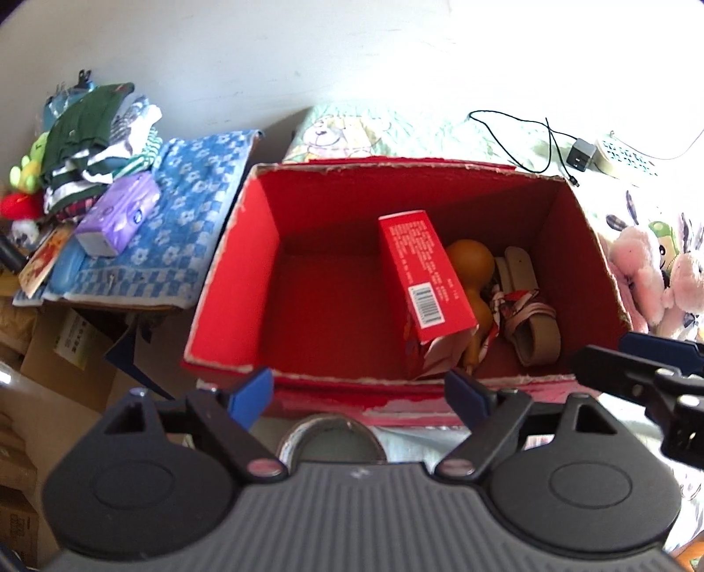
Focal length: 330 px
Relative to the camera, the spot at pixel [265, 423] is deeper than the spot at pixel [345, 524] by 22.5 cm.
The 3D distance between the spot at pixel [401, 176] and the spot at pixel [265, 423] comes to 25.7 cm.
Of the spot at pixel [485, 98] and the spot at pixel [390, 427], the one with the larger depth is the spot at pixel [485, 98].
The spot at pixel [401, 176] is at a depth of 28.7 cm.
The distance of the spot at pixel [452, 307] from the spot at pixel [485, 98] is about 56.0 cm.
